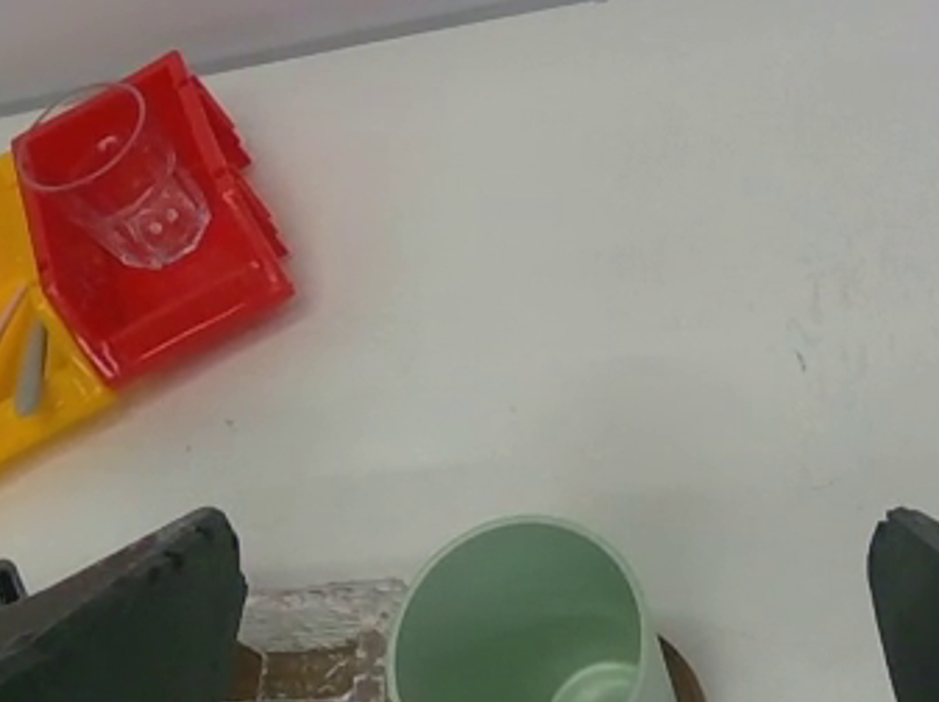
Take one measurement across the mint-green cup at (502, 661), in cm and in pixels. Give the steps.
Real size ≈ 8.9 cm
Endpoints: (388, 661), (661, 661)
Size in pixels = 661 - 388 = 273 px
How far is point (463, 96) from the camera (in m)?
0.69
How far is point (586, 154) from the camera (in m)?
0.64
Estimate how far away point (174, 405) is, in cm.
63.5
